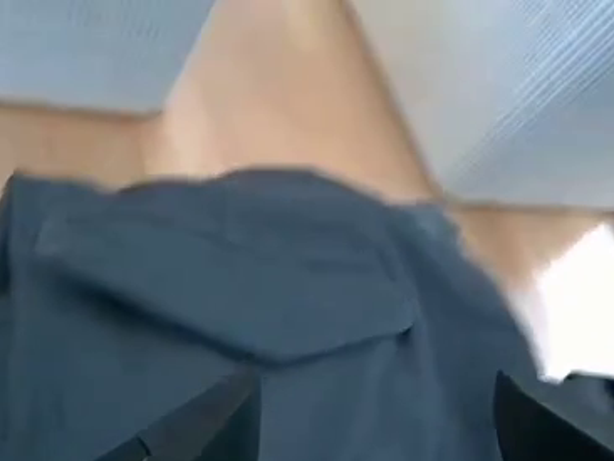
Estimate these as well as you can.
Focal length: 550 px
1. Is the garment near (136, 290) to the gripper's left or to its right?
That's left.
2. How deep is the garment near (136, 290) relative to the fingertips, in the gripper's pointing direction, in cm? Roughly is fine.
Roughly 8 cm.
